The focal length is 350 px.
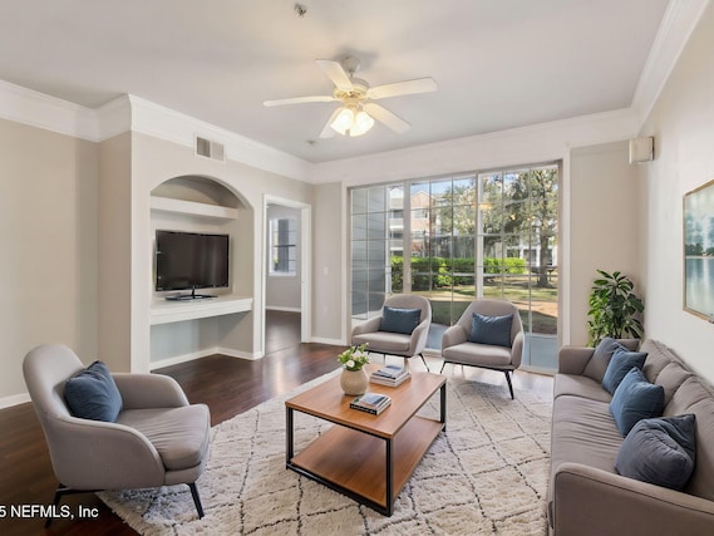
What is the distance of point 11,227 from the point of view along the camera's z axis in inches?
131

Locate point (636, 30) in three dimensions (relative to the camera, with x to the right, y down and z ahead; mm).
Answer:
(1947, -1649, 2439)

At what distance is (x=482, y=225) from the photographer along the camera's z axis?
184 inches

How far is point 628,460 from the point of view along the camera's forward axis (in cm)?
147

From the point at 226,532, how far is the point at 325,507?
503 mm

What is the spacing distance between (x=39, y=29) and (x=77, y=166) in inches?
61.4

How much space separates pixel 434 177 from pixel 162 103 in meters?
3.40

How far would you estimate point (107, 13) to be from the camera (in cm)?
232

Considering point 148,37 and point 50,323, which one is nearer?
point 148,37

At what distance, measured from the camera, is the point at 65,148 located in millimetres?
3675

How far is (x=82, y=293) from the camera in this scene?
3783 mm

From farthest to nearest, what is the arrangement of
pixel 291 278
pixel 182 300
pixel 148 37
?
pixel 291 278 → pixel 182 300 → pixel 148 37

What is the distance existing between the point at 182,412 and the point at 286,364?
7.98 feet

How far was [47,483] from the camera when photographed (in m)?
2.17

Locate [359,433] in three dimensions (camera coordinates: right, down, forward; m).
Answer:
(0.02, 1.22, 2.61)

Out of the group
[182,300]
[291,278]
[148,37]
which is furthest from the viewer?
[291,278]

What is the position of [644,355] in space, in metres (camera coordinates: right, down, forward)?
(1.97, 0.60, 2.40)

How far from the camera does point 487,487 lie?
209 centimetres

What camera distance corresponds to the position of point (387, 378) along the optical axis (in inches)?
105

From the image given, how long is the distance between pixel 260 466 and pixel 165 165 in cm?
320

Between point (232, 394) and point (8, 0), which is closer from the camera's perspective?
point (8, 0)

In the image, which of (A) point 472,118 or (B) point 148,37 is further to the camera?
(A) point 472,118

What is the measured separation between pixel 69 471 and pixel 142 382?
617 millimetres
